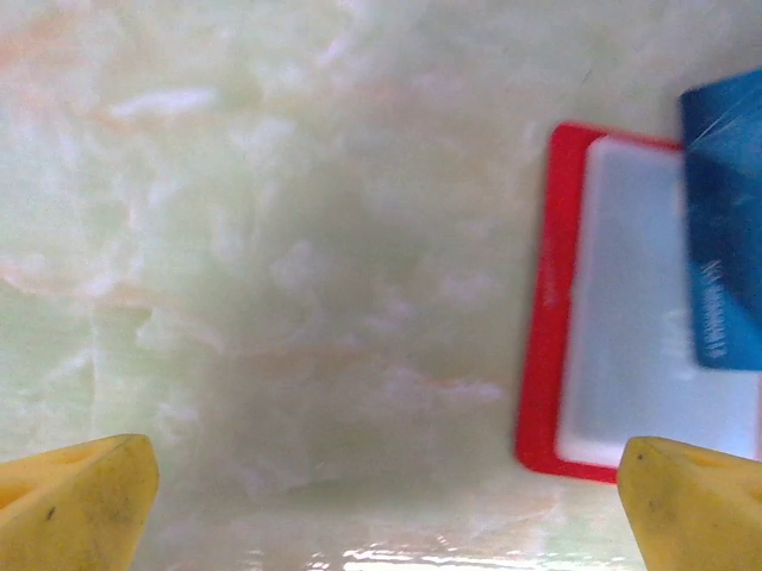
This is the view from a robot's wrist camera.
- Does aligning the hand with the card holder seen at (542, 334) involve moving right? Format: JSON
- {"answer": true}
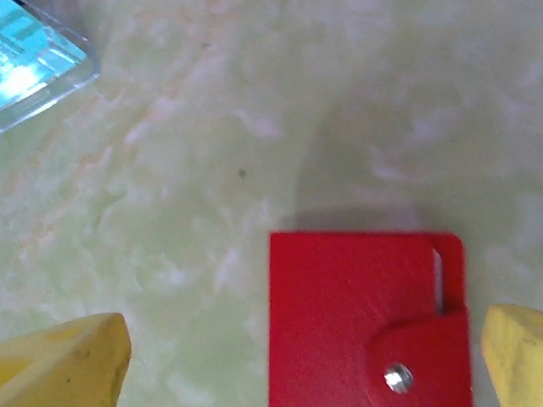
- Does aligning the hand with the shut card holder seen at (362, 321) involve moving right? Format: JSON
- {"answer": true}
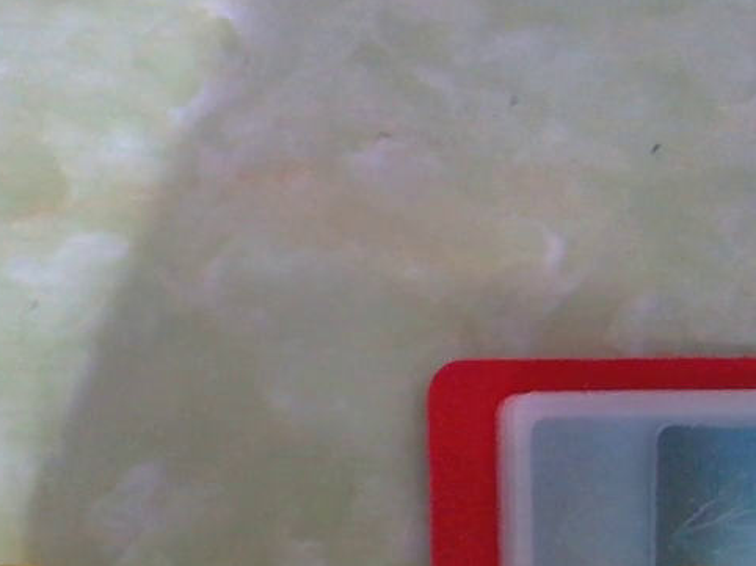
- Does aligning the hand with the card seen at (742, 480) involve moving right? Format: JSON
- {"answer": true}
